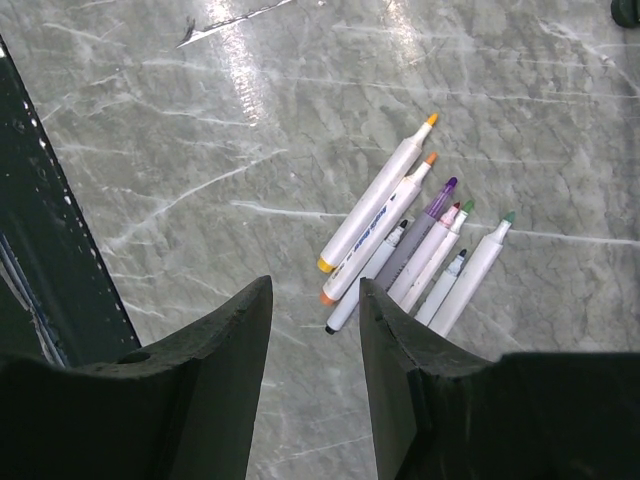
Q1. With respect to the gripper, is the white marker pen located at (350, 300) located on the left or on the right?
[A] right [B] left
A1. A

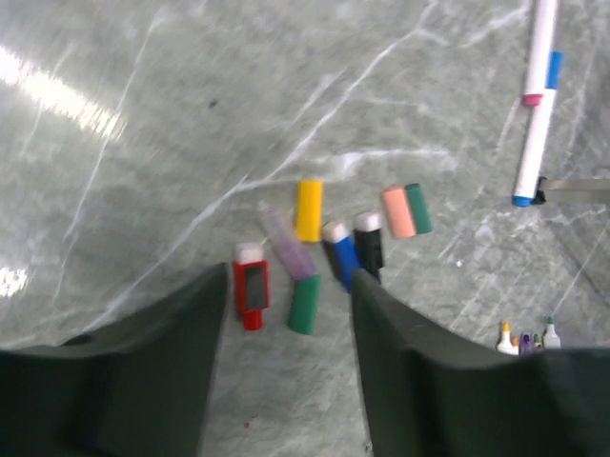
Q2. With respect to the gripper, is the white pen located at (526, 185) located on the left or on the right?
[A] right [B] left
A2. A

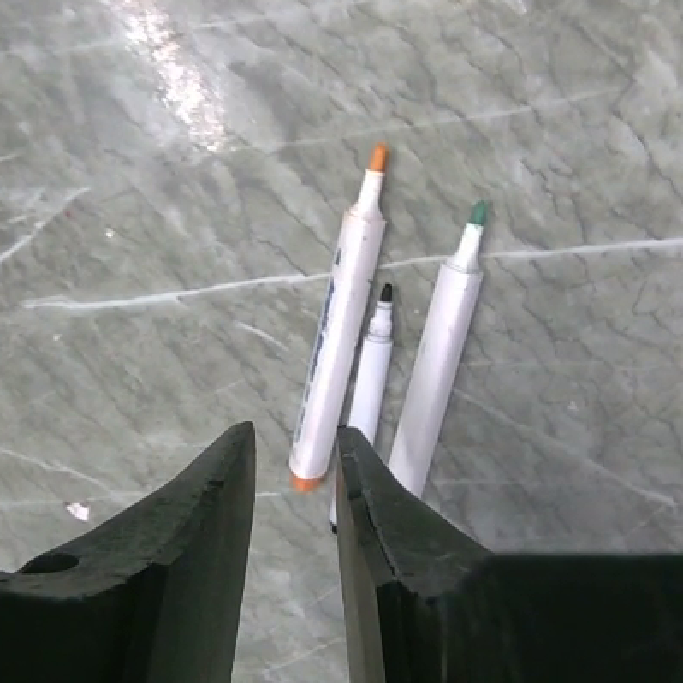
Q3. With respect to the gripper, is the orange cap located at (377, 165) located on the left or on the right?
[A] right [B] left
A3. A

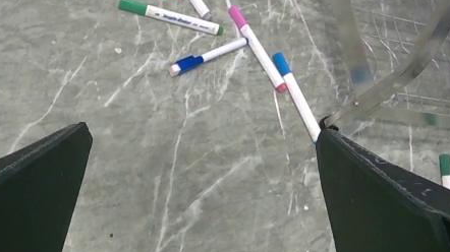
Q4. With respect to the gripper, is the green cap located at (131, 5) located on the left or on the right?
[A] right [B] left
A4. B

